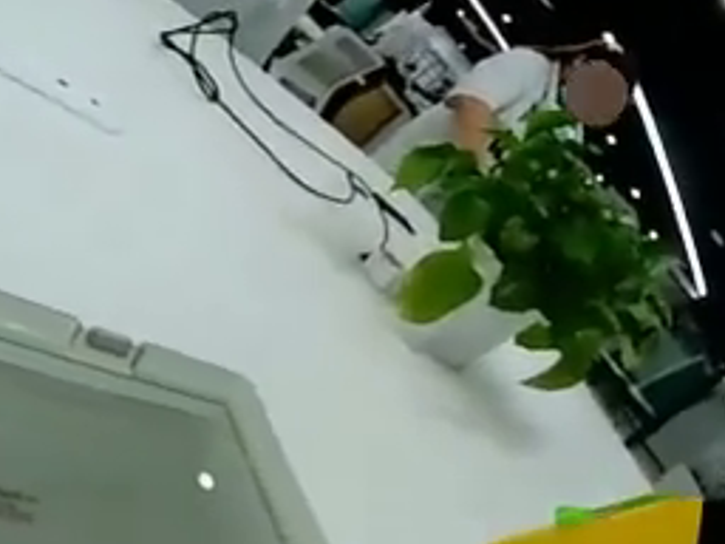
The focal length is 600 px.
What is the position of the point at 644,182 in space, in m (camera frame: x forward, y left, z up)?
(5.175, -2.568, 0.953)

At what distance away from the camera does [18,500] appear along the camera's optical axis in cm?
14.9

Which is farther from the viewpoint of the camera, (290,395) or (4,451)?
(290,395)

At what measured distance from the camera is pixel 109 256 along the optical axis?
1.070 feet

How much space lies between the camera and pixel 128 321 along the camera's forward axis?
30.1 cm

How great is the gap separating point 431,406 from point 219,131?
14.67 inches

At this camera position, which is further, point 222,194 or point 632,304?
point 632,304

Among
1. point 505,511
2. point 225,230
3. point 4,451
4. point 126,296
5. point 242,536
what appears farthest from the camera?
point 505,511

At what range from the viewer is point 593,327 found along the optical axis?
0.599 m

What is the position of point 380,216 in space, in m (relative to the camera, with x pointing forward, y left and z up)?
(0.986, -0.028, 0.091)

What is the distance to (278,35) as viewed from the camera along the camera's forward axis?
1.127m

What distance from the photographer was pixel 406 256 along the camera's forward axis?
900 millimetres

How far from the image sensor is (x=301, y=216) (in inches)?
26.04

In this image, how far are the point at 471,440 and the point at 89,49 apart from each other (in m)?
0.554

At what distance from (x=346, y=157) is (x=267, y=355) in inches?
30.33

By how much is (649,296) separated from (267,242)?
0.418 metres

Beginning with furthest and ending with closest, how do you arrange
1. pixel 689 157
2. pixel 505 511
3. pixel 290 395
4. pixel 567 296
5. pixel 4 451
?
1. pixel 689 157
2. pixel 567 296
3. pixel 505 511
4. pixel 290 395
5. pixel 4 451

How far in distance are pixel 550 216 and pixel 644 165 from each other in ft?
17.102

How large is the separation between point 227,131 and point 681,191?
535.1cm

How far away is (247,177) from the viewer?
0.610m

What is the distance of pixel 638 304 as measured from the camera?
61.5 cm

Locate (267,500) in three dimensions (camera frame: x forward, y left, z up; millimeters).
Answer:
(240, 43, -95)

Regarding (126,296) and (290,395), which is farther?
(290,395)
